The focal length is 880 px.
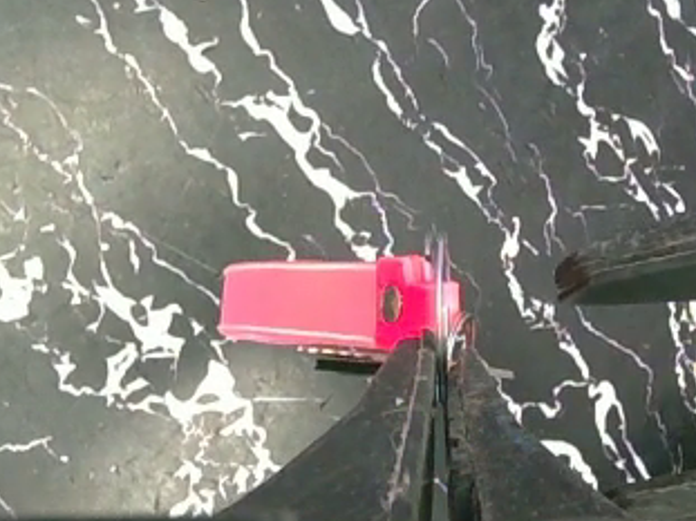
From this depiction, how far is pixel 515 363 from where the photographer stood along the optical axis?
42.6 cm

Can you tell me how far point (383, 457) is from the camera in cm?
9.1

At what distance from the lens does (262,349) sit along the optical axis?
1.207 ft

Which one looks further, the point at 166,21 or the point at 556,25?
the point at 556,25

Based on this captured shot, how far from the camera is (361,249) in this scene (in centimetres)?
39.2

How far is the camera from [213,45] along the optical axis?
1.205ft

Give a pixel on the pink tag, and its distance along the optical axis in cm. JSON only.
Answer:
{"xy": [336, 302], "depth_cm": 17.9}

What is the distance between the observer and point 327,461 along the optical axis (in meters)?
0.090

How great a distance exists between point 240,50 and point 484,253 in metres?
0.148

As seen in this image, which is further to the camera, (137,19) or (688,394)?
(688,394)

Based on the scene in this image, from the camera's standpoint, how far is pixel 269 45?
37.9cm

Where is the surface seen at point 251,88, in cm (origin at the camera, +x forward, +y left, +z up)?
(37.4, 4.0, 7.2)

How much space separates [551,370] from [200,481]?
0.183 m

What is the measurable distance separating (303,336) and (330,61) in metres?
0.232

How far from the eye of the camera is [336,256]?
0.386 m

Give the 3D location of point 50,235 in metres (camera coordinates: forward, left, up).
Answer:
(0.334, 0.108, 0.009)

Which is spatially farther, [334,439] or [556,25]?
[556,25]

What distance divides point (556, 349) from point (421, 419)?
35.0cm
